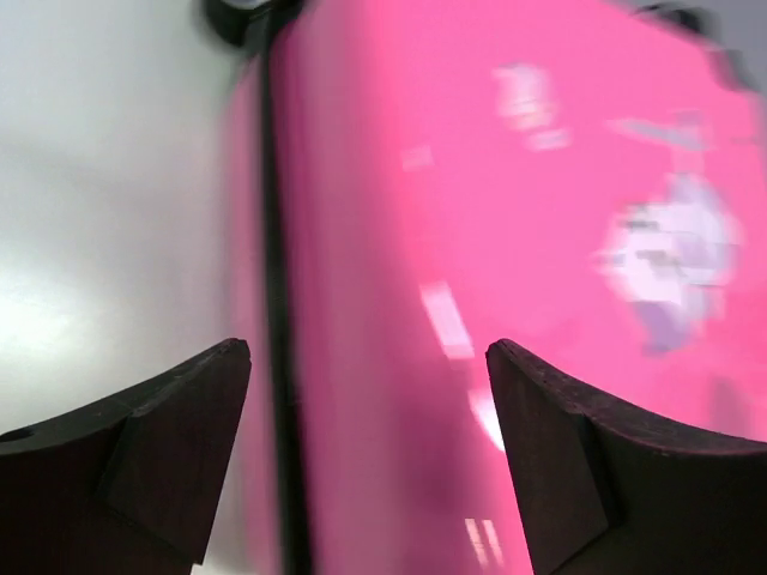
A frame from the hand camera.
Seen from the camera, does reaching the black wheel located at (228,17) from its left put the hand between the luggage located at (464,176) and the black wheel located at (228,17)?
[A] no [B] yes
A
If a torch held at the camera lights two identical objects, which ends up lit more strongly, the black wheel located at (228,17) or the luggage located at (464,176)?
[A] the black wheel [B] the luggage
B
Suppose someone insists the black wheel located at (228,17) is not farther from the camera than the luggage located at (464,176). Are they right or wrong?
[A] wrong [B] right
A
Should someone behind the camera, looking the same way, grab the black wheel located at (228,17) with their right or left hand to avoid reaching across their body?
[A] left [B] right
A
